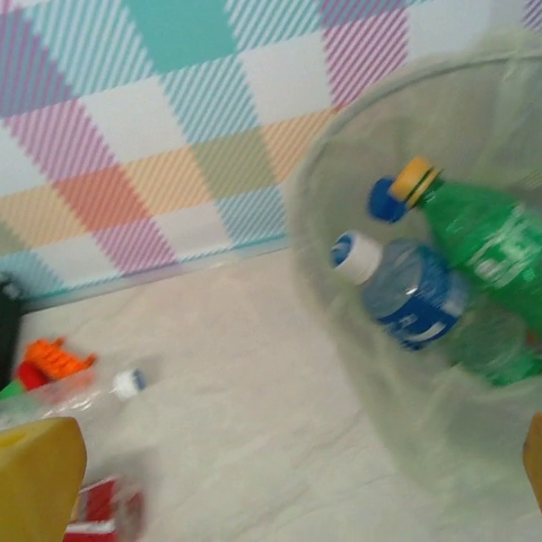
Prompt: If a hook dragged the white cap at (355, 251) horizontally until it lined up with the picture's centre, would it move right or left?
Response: left

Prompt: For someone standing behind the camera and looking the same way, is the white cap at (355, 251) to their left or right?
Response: right

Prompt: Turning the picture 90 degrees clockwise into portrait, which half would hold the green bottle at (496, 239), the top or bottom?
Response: bottom

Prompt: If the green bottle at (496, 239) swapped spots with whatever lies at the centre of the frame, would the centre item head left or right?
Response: right

